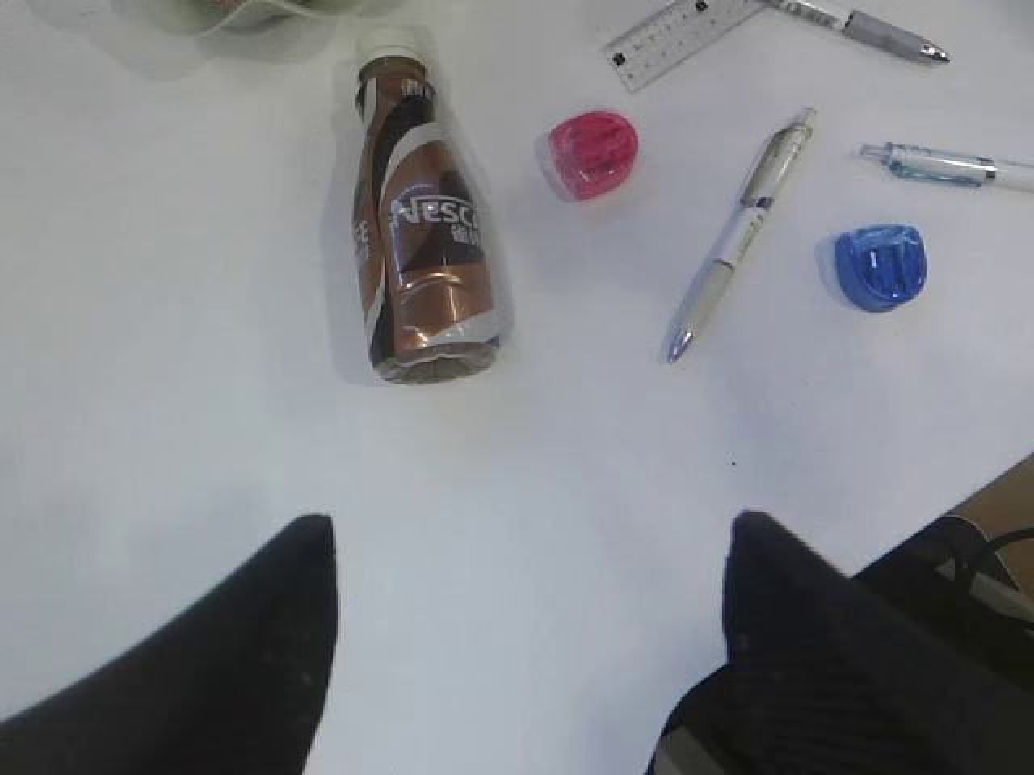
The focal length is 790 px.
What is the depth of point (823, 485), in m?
0.371
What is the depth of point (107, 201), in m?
0.398
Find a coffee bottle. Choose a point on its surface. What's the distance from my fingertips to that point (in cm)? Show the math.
Where the fingertips would meet: pixel (533, 570), depth ≈ 12.0 cm
Coffee bottle: pixel (428, 305), depth ≈ 32.9 cm
Ahead = object depth − fingertip depth = 32.9 − 12.0 = 20.9 cm
Right of the fingertips ≈ -3.9 cm
Down from the fingertips ≈ -5.5 cm
Total distance = √(ahead² + right² + down²) = √(20.9² + (-3.9)² + (-5.5)²) = 22.0 cm
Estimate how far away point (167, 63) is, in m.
0.413
